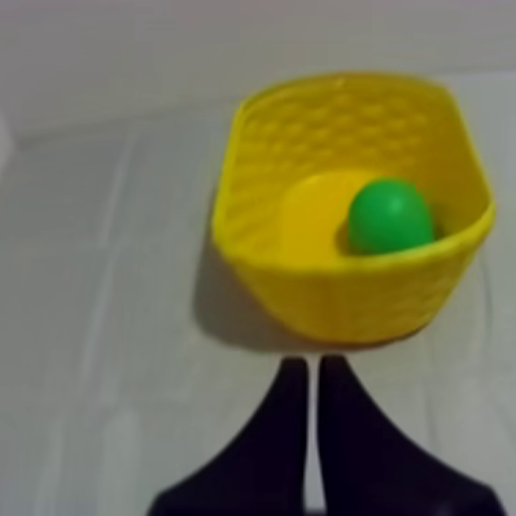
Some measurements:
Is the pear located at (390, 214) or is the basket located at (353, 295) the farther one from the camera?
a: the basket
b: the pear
b
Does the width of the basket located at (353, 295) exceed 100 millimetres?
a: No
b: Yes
b
